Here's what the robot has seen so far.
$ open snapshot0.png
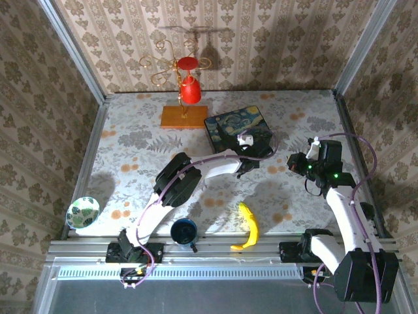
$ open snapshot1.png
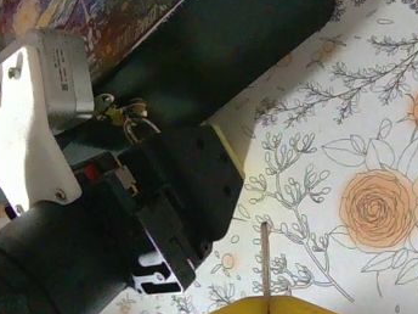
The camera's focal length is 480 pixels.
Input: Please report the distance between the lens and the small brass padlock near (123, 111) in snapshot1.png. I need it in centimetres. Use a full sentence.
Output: The camera depth at the small brass padlock near (123, 111) in snapshot1.png is 25.4 cm.
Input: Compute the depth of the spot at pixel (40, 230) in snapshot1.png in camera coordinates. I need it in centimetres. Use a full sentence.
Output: In camera coordinates, the spot at pixel (40, 230) in snapshot1.png has a depth of 19.0 cm.
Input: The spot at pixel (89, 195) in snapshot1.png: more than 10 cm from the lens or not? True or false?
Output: true
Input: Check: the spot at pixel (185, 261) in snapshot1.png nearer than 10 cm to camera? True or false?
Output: false
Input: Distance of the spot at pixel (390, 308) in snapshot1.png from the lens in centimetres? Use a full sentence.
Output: Relative to the camera, the spot at pixel (390, 308) in snapshot1.png sits at a depth of 21.6 cm.
